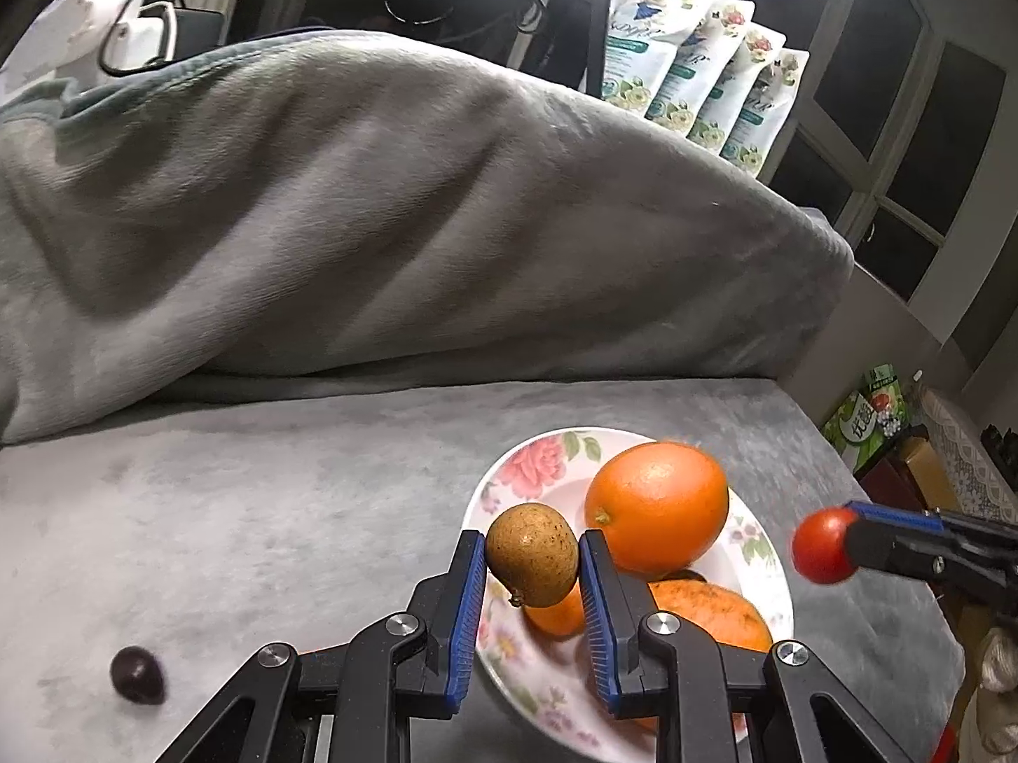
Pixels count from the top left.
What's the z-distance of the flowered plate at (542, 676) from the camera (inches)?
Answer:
The depth is 5.8 inches.
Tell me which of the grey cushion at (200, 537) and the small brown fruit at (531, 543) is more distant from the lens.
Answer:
The grey cushion, it's more distant.
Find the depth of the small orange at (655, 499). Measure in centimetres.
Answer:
Approximately 17.9 centimetres.
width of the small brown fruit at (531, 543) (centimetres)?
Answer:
2.4 centimetres, roughly.
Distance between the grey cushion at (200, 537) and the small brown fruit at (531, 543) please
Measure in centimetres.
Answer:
They're about 15.9 centimetres apart.
